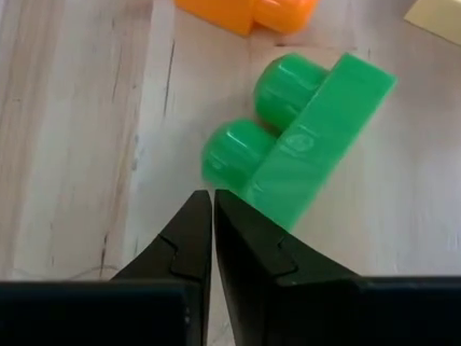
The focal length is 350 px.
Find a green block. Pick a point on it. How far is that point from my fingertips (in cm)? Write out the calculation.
Where the fingertips would meet: pixel (218, 209), depth ≈ 10.9 cm
Green block: pixel (317, 102), depth ≈ 11.2 cm
Ahead = object depth - fingertip depth = 11.2 - 10.9 = 0.3 cm
Right of the fingertips ≈ 3.2 cm
Down from the fingertips ≈ -3.3 cm
Total distance = sqrt(ahead^2 + right^2 + down^2) = sqrt(0.3^2 + 3.2^2 + (-3.3)^2) = 4.6 cm
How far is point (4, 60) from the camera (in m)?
0.164
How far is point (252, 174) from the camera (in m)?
0.113
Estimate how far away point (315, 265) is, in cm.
6.1
